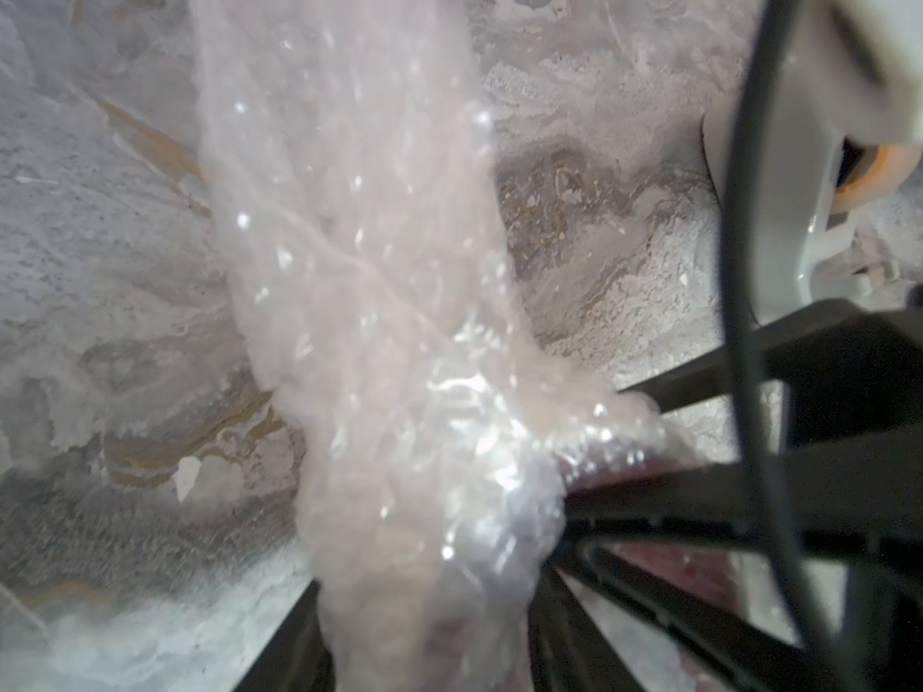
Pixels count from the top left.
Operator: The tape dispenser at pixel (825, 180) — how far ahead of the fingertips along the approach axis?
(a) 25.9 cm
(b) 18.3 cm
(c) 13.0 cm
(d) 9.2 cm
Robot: (c)
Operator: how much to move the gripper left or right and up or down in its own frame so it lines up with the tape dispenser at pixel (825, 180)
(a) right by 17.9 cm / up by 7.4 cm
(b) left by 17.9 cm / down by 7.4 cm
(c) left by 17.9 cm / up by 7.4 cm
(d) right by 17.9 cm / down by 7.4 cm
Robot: (a)
